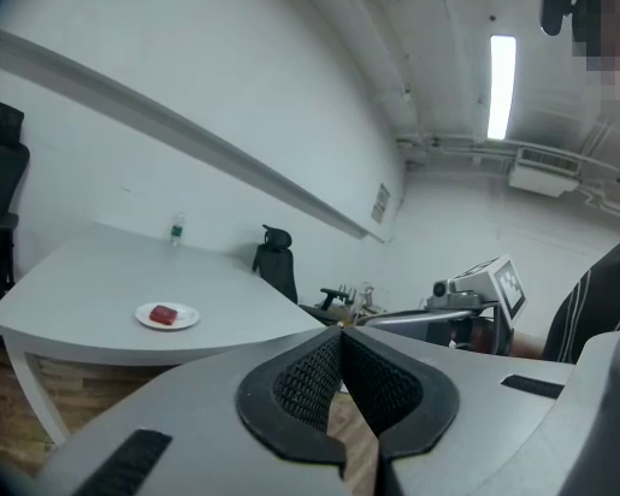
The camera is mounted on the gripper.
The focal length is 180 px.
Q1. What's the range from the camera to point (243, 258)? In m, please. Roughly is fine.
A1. Point (243, 258) lies at roughly 1.5 meters from the camera.

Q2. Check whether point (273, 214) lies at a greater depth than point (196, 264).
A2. Yes

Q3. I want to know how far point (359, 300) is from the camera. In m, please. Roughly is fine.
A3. Point (359, 300) lies at roughly 2.6 meters from the camera.

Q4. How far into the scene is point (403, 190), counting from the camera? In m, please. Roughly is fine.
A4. The estimated depth of point (403, 190) from the camera is 2.9 meters.

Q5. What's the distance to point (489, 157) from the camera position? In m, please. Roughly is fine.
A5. Point (489, 157) sits 1.6 meters from the camera.

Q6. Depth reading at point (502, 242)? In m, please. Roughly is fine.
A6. The camera sees point (502, 242) at a depth of 1.8 meters.

